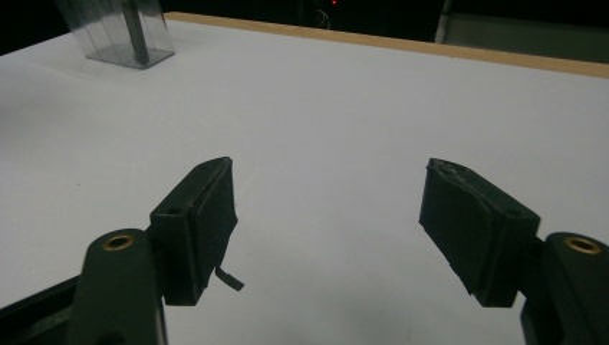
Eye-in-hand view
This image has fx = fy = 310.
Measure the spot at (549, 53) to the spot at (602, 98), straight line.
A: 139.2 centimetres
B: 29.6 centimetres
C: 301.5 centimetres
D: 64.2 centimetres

A

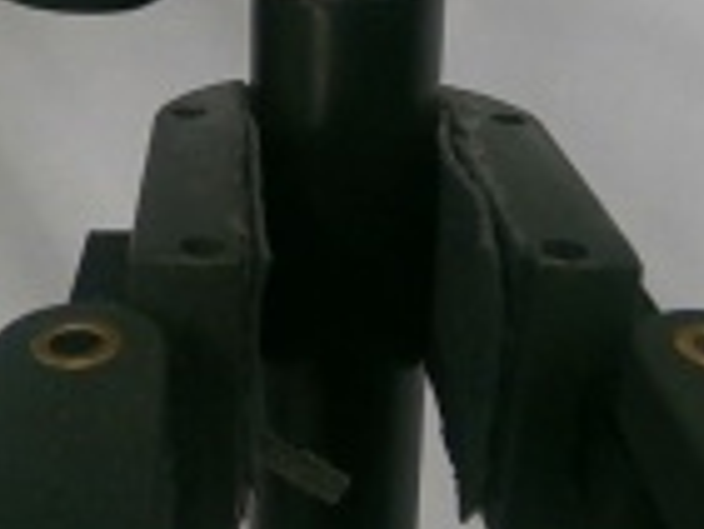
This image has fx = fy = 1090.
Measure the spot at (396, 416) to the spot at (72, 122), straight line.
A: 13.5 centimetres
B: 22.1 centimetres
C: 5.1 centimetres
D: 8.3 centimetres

A

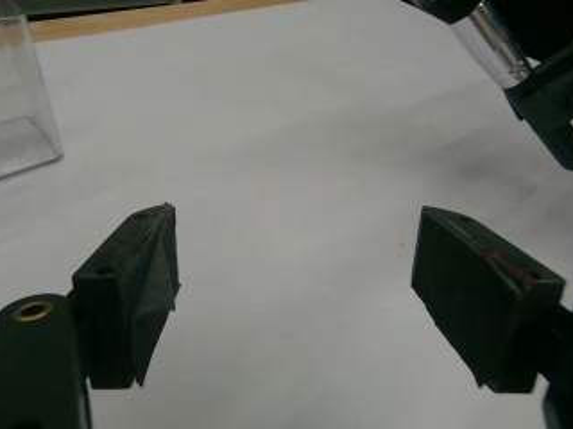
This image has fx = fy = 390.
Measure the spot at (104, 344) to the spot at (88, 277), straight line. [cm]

1.3 centimetres

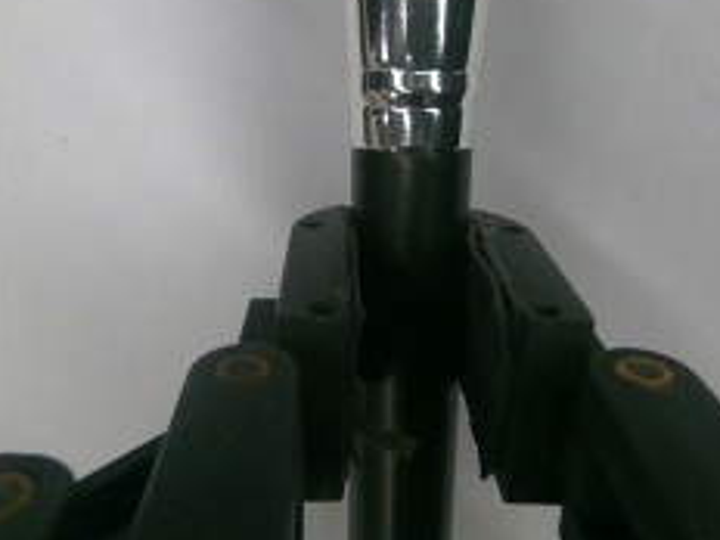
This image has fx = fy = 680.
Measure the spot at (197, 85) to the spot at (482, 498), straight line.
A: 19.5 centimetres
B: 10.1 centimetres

B

